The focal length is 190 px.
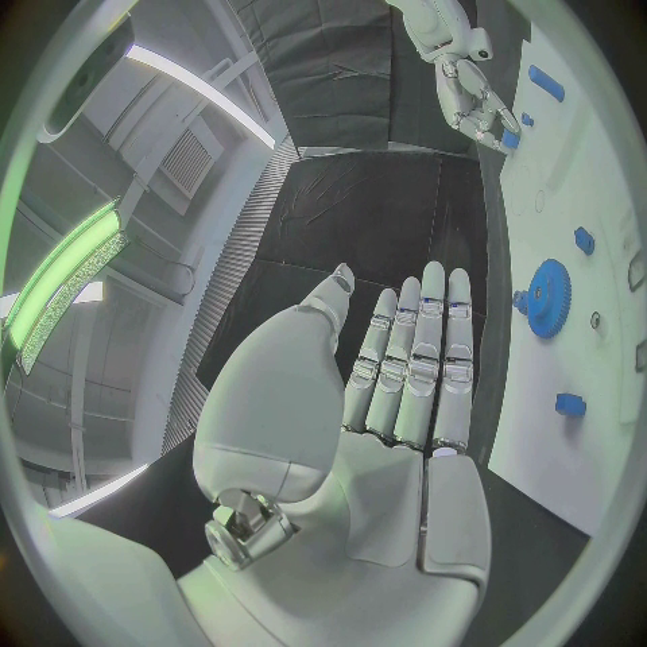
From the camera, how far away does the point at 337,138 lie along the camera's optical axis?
1034 mm

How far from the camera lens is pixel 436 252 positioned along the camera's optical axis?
63.5 centimetres

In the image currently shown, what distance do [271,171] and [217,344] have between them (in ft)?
4.395

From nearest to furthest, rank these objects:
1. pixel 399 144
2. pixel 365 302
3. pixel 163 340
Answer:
pixel 365 302 → pixel 399 144 → pixel 163 340

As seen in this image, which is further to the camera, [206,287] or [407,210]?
[206,287]

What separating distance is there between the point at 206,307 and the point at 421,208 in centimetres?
149.4

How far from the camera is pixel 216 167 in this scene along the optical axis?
1.348 metres

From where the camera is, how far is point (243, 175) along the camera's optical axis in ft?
4.844

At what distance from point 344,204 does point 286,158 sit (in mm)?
999

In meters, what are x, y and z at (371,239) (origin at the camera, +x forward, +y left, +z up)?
(0.806, -0.209, 0.323)

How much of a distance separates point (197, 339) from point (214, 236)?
0.757 meters

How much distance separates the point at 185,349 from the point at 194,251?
696 mm

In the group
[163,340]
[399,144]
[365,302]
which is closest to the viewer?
[365,302]

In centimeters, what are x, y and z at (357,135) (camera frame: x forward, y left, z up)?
(97.2, -21.0, 102.1)

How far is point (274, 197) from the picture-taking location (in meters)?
1.282

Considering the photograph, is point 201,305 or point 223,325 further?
point 201,305

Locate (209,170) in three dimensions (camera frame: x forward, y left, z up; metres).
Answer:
(1.322, 1.130, 1.200)

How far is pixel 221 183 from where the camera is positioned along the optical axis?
4.564 ft

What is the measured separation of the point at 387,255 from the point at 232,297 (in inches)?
36.66

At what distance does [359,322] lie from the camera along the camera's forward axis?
0.726 meters

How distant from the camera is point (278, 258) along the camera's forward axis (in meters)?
1.021

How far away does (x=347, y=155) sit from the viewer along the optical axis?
106.6 cm

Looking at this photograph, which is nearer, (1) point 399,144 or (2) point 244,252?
(1) point 399,144
